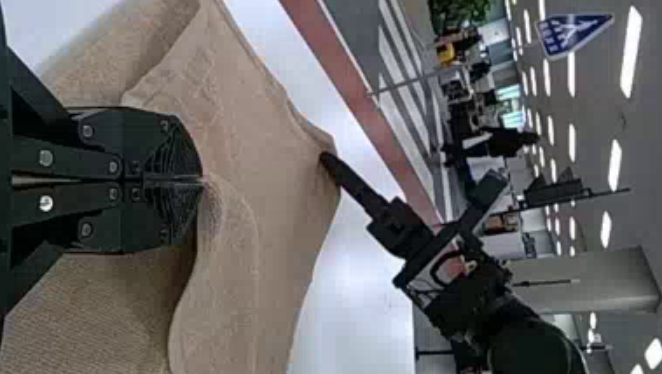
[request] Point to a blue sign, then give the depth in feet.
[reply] (572, 34), 9 feet
